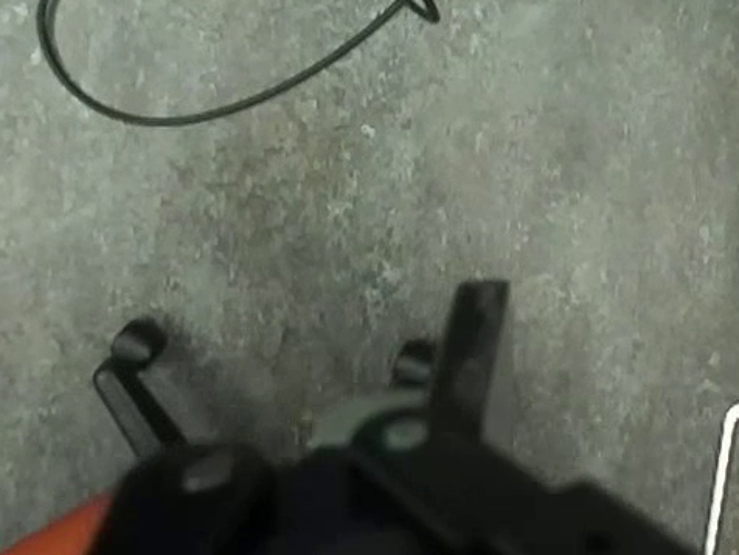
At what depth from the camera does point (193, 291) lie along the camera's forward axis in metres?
1.449

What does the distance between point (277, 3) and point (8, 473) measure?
2.423 ft

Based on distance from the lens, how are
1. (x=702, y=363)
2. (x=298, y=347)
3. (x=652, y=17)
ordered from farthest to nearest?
(x=298, y=347)
(x=702, y=363)
(x=652, y=17)

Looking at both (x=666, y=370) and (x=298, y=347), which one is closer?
(x=666, y=370)

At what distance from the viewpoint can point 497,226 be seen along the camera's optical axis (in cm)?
131.0

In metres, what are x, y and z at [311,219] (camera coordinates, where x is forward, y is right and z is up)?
(1.373, -0.065, 0.069)

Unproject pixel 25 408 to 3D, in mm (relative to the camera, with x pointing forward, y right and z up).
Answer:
(1588, -426, -161)

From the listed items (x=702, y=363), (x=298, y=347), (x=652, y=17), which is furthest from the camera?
(x=298, y=347)

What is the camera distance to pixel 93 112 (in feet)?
4.636

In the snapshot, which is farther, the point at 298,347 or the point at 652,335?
the point at 298,347

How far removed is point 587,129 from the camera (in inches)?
48.91

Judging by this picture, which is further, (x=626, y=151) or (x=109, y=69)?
(x=109, y=69)

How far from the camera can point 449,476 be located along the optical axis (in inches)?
4.38

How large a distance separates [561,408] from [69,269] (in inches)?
24.62

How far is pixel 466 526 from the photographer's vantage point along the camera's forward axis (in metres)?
0.099

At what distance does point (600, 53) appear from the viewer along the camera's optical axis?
1210 millimetres

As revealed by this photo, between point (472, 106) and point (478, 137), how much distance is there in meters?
0.036

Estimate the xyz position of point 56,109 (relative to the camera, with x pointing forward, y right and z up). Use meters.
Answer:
(1.426, -0.360, 0.201)

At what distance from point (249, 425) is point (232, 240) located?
241mm

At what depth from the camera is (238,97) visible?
1351 millimetres

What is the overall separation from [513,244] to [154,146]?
0.438m

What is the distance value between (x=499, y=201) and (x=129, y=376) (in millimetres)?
481

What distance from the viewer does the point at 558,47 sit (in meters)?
1.220
